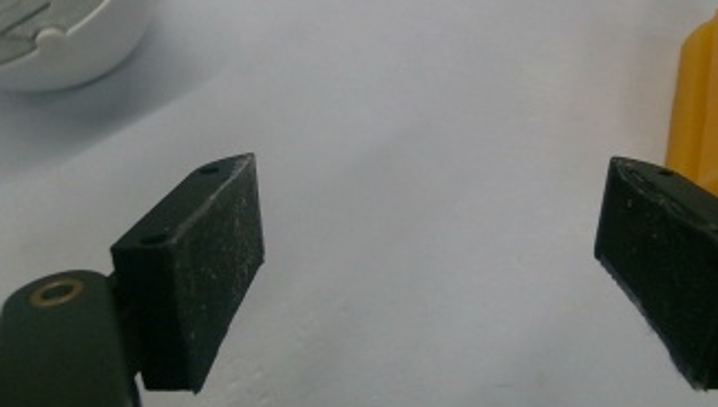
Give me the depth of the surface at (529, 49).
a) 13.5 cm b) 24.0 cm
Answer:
b
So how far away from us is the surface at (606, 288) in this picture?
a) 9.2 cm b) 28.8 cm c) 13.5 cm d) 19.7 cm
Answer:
d
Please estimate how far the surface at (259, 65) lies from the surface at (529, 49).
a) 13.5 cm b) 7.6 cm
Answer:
a
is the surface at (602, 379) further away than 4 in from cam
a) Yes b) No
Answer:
a
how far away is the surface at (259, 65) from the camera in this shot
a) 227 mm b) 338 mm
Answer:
a
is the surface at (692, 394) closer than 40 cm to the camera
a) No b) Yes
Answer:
b
